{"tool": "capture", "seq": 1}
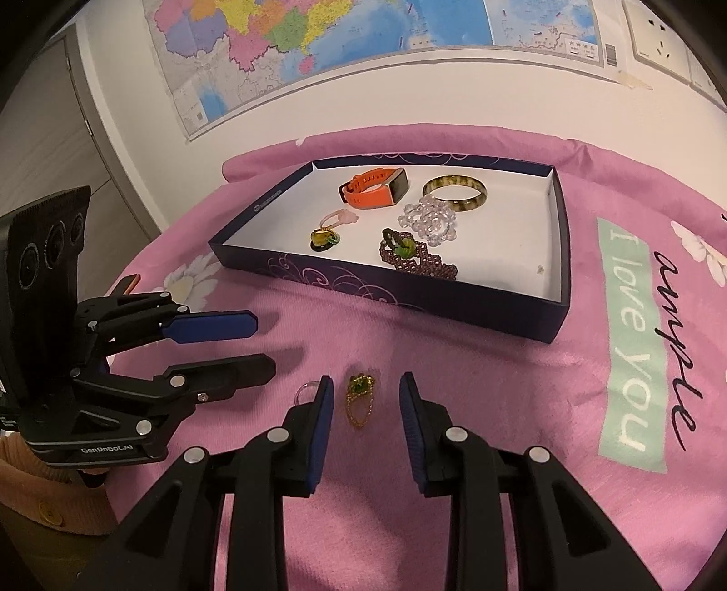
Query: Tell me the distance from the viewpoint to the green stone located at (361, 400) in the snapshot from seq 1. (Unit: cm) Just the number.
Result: 13.7
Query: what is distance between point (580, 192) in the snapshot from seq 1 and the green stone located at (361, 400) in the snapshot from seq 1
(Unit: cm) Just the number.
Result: 27.6
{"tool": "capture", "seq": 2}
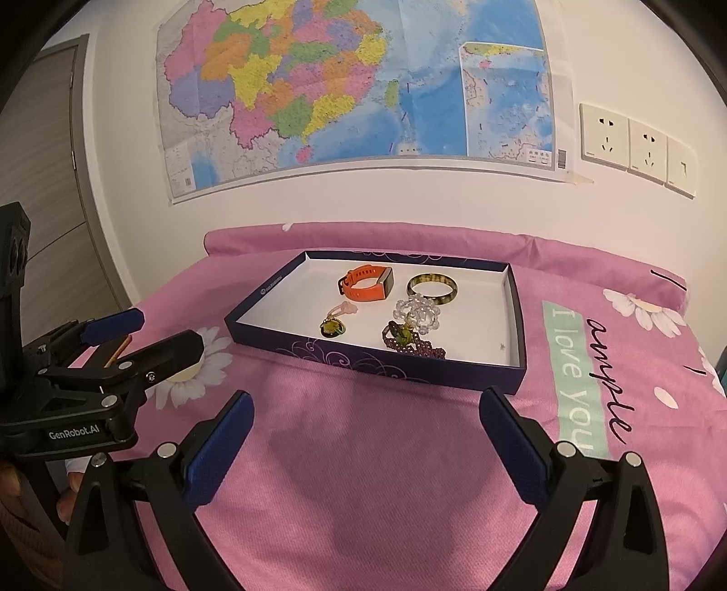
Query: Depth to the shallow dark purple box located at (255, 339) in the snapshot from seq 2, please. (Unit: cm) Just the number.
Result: 27.5
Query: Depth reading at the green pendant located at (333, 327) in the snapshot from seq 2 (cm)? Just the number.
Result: 28.6
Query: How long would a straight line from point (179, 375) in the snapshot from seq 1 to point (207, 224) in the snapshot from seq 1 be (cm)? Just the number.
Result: 35.4
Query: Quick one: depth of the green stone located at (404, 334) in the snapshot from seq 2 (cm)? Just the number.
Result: 26.1
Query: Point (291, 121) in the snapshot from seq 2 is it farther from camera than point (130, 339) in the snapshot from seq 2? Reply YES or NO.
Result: YES
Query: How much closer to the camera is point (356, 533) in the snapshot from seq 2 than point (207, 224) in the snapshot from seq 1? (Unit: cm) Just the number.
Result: 23.8
